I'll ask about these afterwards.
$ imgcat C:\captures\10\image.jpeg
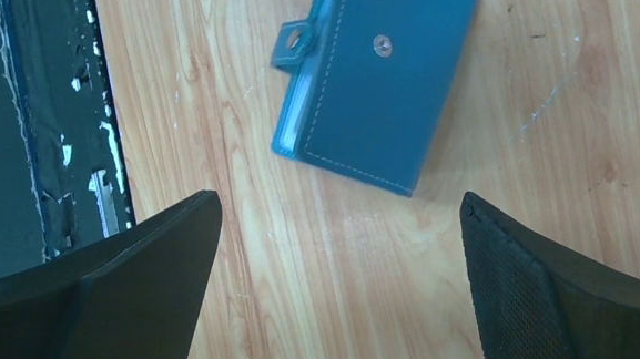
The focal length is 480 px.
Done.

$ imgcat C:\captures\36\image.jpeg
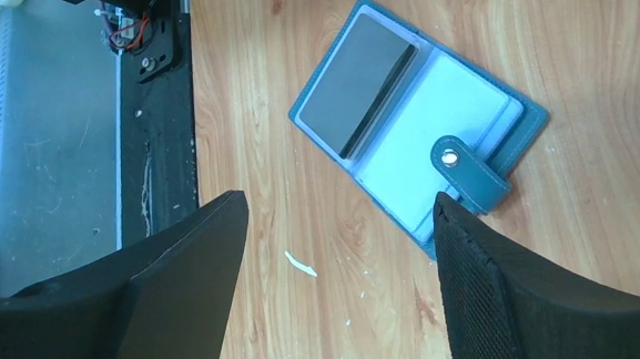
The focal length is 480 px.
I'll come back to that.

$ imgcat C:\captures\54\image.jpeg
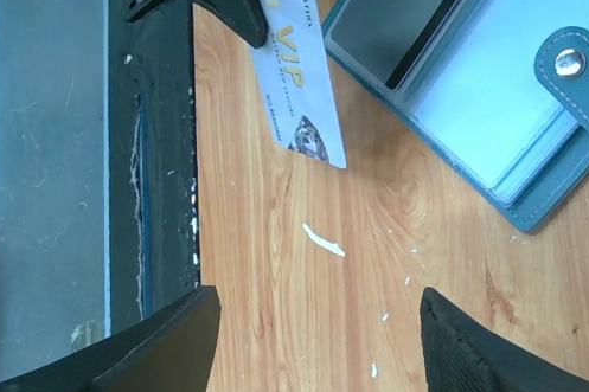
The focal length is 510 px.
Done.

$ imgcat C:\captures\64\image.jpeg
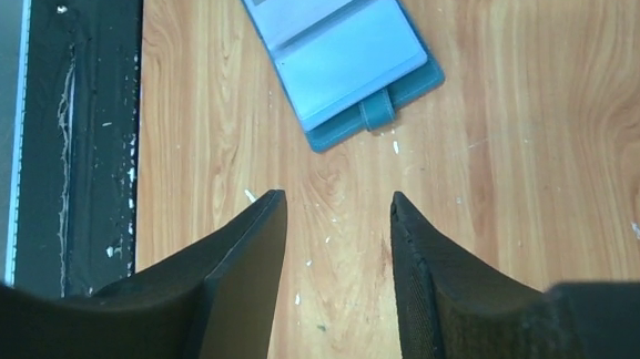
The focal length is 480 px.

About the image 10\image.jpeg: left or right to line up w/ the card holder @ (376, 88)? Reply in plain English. The answer is right.
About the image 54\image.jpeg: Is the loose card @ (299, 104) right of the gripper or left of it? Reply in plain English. Left, as far as I can tell.
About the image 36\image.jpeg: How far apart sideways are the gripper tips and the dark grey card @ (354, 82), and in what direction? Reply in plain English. 0.6 centimeters to the right, more or less.
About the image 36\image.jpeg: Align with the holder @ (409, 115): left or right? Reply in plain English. Right, as far as I can tell.
